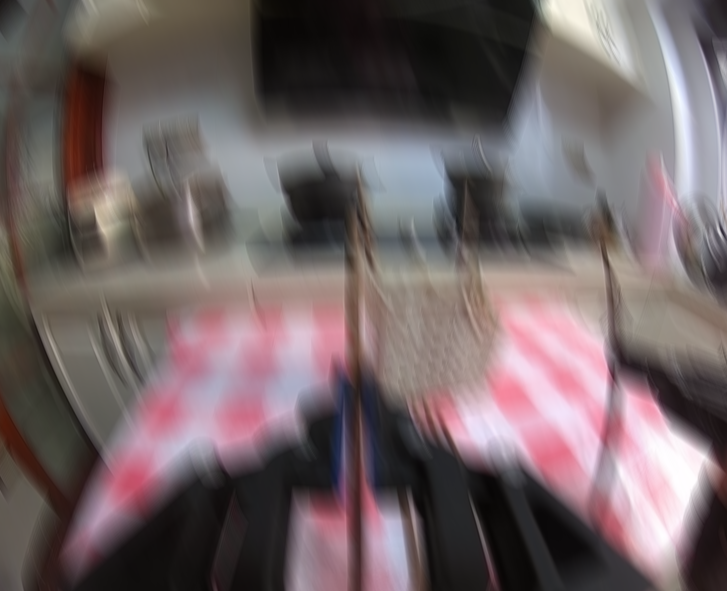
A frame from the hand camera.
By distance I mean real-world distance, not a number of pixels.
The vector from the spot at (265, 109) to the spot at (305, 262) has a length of 630 mm.
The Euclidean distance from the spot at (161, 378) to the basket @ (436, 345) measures 392 mm.
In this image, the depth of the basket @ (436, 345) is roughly 306 mm.
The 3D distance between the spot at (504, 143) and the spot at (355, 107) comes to 652 mm.
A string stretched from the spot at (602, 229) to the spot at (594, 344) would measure 797 mm.
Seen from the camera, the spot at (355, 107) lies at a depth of 856 mm.
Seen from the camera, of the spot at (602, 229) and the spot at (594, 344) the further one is the spot at (602, 229).
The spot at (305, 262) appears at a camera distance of 573 mm.
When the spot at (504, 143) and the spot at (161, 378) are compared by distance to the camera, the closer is the spot at (161, 378).
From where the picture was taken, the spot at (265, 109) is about 815 mm away.
